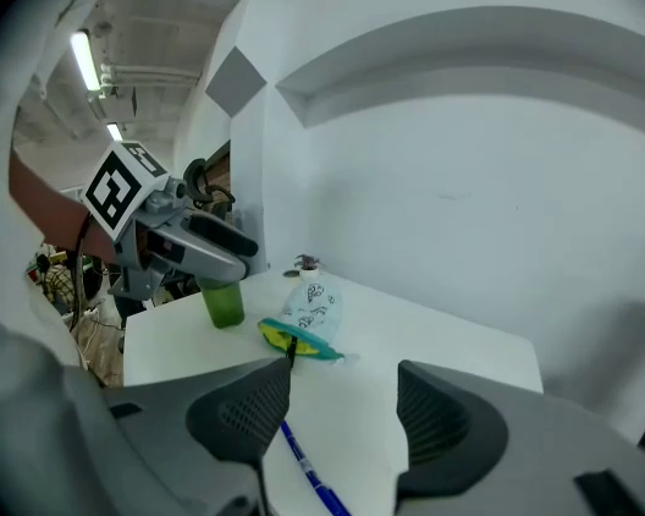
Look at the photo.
I'd like the distance from the camera to the surface at (243, 355).
[a] 30 centimetres
[b] 62 centimetres
a
From where this photo was taken, how far away is the surface at (347, 284)?
[a] 38 centimetres
[b] 59 centimetres
b
Nearer to camera: the surface at (301, 350), or the surface at (370, 407)?
[a] the surface at (301, 350)
[b] the surface at (370, 407)
b
Checking: how far is the surface at (478, 267) from my camera right now?
[a] 38 centimetres
[b] 23 centimetres
[c] 13 centimetres
a
Between the surface at (200, 184) and the surface at (227, 151), how much farther out is the latter?
[a] 36 centimetres
[b] 63 centimetres
b
How far is it from the surface at (347, 284) over to the surface at (243, 355)?
[a] 77 centimetres
[b] 38 centimetres
[c] 158 centimetres
b
